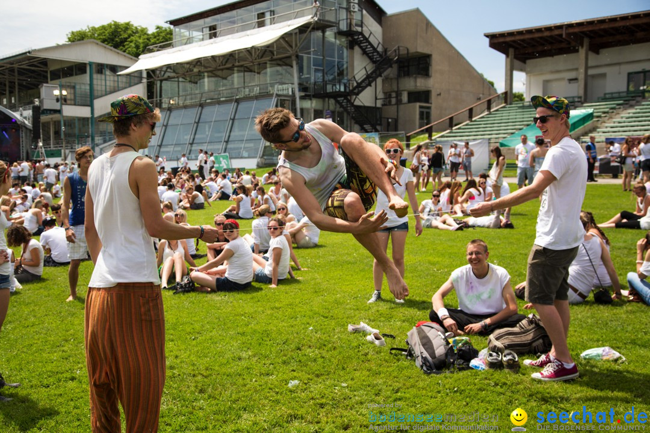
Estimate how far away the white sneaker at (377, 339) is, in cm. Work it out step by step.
Opposite edges: (367, 335), (385, 345)
Actual size across the line of sight ≈ 23.8 cm
Apparent size = √((385 − 367)² + (345 − 335)²) = 21 px
Focal length ≈ 510 px
Distance = focal length × actual size ÷ apparent size = 510 × 23.8 ÷ 21 = 578.0 cm
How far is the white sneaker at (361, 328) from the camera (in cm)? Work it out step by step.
Opposite edges: (347, 329), (379, 330)
Actual size across the line of sight ≈ 39.2 cm
Apparent size = √((379 − 347)² + (330 − 329)²) = 32 px
Distance = focal length × actual size ÷ apparent size = 510 × 39.2 ÷ 32 = 624.8 cm
